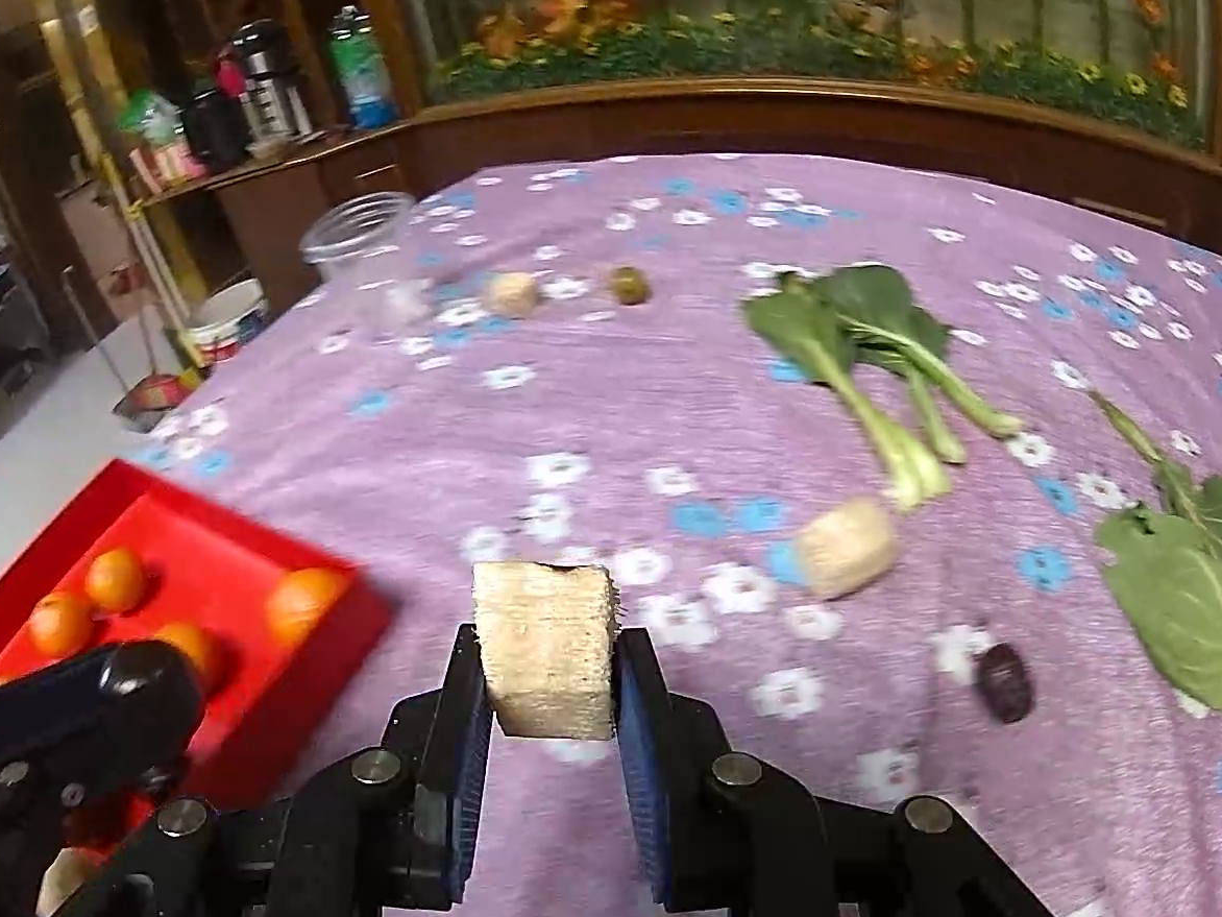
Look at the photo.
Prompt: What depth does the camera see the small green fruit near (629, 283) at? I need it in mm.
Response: Approximately 382 millimetres

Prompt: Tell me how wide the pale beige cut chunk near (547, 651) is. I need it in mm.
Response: Approximately 22 millimetres

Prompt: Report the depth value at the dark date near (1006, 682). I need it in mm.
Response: Approximately 157 millimetres

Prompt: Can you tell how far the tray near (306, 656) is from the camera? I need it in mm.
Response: Approximately 207 millimetres

